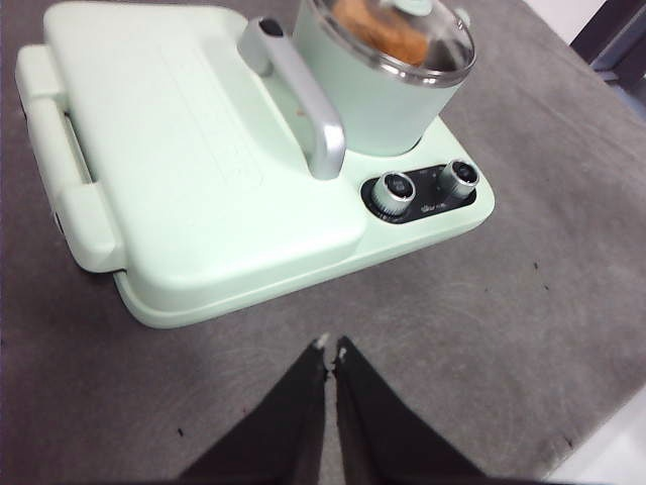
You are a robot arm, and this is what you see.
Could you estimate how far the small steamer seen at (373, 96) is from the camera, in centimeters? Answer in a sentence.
I'd estimate 36.2 cm.
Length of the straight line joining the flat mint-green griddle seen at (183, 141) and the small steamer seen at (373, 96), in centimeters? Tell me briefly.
Just about 15.2 cm.
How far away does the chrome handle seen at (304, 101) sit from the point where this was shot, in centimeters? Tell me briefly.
Roughly 31.2 cm from the viewpoint.
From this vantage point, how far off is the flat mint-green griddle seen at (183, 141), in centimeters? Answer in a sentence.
The flat mint-green griddle seen at (183, 141) sits about 30.6 cm away.
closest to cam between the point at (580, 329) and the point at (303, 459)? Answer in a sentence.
The nearer one is the point at (303, 459).
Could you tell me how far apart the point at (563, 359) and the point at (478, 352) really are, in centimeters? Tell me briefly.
roughly 9.8 cm
